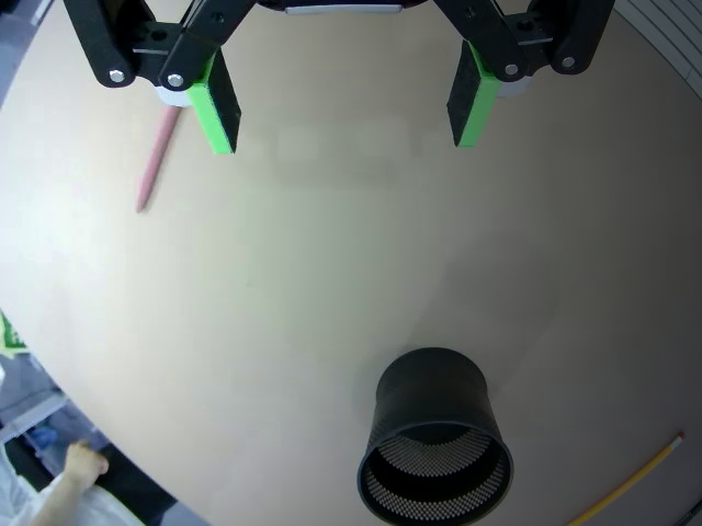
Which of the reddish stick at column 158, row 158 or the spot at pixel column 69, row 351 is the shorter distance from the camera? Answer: The reddish stick at column 158, row 158.
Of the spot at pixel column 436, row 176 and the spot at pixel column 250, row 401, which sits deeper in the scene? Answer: The spot at pixel column 250, row 401.
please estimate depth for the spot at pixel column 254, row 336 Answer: About 29.2 cm.
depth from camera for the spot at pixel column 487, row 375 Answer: About 26.9 cm.
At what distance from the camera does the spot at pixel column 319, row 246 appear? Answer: About 27.5 cm.
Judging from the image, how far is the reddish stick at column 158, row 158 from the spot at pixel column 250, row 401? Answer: About 20.8 cm.
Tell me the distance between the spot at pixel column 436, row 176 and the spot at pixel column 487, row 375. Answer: About 14.6 cm.
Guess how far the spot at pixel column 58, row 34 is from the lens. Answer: About 28.8 cm.
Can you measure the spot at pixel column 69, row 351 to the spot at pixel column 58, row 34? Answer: About 33.1 cm.
